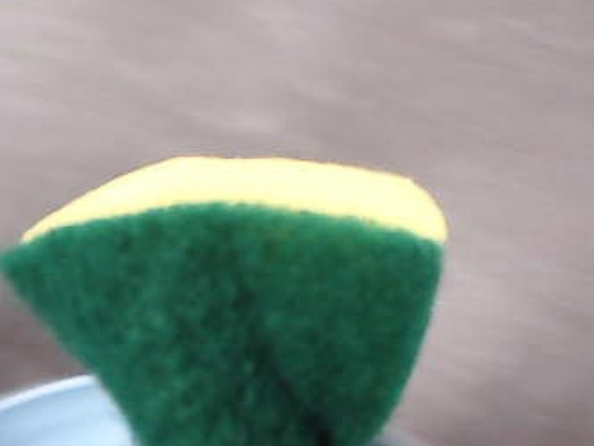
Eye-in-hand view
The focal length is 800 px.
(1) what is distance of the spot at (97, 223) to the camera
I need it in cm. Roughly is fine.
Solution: 10 centimeters
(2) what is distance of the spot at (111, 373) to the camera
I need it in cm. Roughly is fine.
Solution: 10 centimeters
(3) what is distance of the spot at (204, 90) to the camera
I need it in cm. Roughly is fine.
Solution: 42 centimeters
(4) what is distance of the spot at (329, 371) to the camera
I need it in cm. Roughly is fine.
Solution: 10 centimeters
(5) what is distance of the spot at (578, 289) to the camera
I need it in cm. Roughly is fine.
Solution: 35 centimeters
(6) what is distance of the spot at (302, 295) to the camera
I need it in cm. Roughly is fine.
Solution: 10 centimeters
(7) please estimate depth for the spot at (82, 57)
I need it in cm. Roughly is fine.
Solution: 44 centimeters
